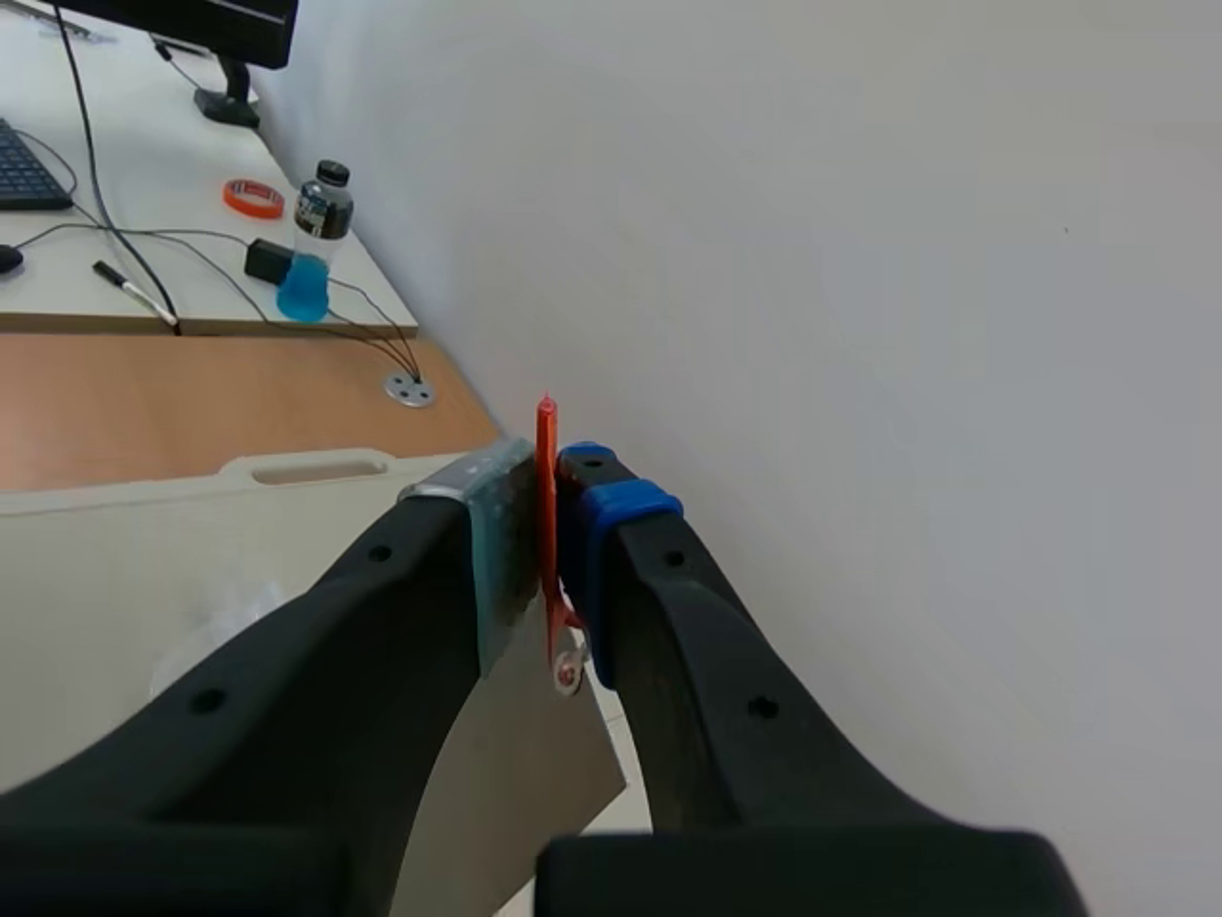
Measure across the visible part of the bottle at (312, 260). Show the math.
Physical size ≈ 22.5 cm
Edges: (301, 319), (333, 162)
Size in the image = √((333 − 301)² + (319 − 162)²) = 160 px
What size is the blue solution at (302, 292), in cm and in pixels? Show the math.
Physical size ≈ 9.0 cm
Edges: (302, 255), (302, 319)
Size in the image = 319 − 255 = 64 px
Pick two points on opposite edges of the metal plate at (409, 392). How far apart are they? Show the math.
Physical size ≈ 7.0 cm
Edges: (384, 383), (434, 397)
Size in the image = √((434 − 384)² + (397 − 383)²) = 52 px
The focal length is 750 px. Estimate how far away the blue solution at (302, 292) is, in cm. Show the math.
Depth = focal length × physical size ÷ size in the image = 750 × 9.0 ÷ 64 = 105.5 cm
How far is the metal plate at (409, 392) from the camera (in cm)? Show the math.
Depth = focal length × physical size ÷ size in the image = 750 × 7.0 ÷ 52 = 101.0 cm
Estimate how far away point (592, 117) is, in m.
0.883
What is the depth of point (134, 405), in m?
0.817
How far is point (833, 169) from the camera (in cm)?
67.3
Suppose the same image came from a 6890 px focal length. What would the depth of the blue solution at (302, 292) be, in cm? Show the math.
Depth = focal length × physical size ÷ size in the image = 6890 × 9.0 ÷ 64 = 968.9 cm
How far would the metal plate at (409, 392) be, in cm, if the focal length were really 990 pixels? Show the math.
Depth = focal length × physical size ÷ size in the image = 990 × 7.0 ÷ 52 = 133.3 cm
